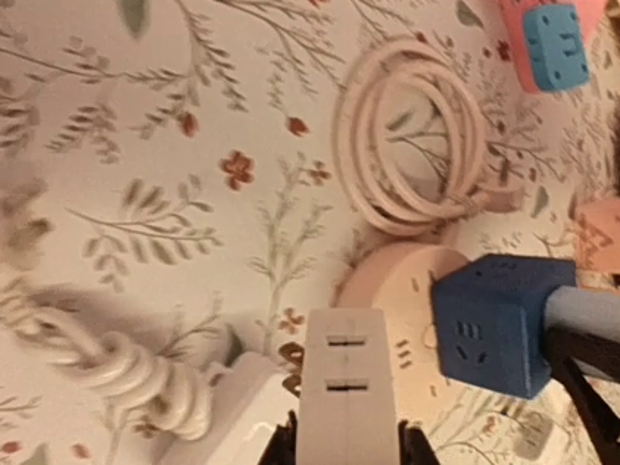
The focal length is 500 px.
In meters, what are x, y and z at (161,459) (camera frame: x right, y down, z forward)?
(-0.069, 0.105, 0.210)

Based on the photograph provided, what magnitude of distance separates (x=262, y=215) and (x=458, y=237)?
0.14 metres

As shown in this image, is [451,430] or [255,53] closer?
[255,53]

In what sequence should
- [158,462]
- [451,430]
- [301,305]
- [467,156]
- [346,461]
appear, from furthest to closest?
[451,430]
[467,156]
[301,305]
[158,462]
[346,461]

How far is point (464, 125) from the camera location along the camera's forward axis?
0.30m

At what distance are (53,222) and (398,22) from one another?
0.716 feet

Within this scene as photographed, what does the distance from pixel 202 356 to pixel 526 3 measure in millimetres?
317

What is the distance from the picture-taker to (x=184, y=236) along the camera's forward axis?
215mm

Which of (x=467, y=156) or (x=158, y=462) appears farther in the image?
(x=467, y=156)

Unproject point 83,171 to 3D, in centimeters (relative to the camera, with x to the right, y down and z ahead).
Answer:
(-9.2, -2.3, 18.8)

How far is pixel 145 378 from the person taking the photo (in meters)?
0.18

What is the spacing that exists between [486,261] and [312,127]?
0.403 ft

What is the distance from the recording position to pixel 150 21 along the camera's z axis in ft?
0.65

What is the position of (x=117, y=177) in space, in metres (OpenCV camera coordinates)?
(-0.080, -0.022, 0.197)

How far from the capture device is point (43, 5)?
171 mm

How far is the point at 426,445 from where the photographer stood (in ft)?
0.28

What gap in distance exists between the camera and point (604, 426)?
0.20 metres

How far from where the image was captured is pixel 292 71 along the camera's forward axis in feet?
0.79

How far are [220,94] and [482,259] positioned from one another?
17.0 centimetres

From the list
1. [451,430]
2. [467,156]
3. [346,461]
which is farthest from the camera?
[451,430]

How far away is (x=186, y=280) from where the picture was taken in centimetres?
21.7

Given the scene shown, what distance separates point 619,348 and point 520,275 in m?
0.07

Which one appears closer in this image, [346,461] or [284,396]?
[346,461]
